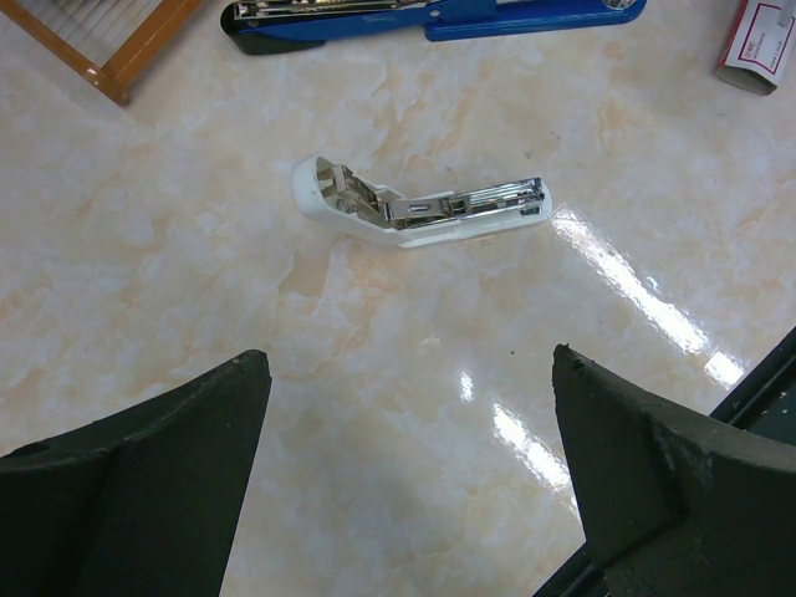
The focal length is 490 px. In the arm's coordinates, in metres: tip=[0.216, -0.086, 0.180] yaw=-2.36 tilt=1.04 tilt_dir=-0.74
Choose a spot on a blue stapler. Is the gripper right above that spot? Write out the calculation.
Blue stapler: pixel (269, 25)
Where the gripper would land: (431, 372)
Error right in the image ≈ -0.105 m
Error up in the image ≈ 0.229 m
Image right, in the arm's axes = (cos(yaw), sin(yaw)) = (cos(-2.36), sin(-2.36)) = (-0.710, -0.704)
Image up, in the arm's axes = (-sin(yaw), cos(yaw)) = (0.704, -0.710)
Move = error right · image right + error up · image up = -0.105 · (-0.710, -0.704) + 0.229 · (0.704, -0.710) = (0.236, -0.089) m
Goal = tip + move = (0.216, -0.086) + (0.236, -0.089) = (0.452, -0.175) m
Length of the move = √(0.236² + (-0.089)²) = 0.252 m
Lined up (within 0.02 m)? 0.252 ≥ 0.02, so no
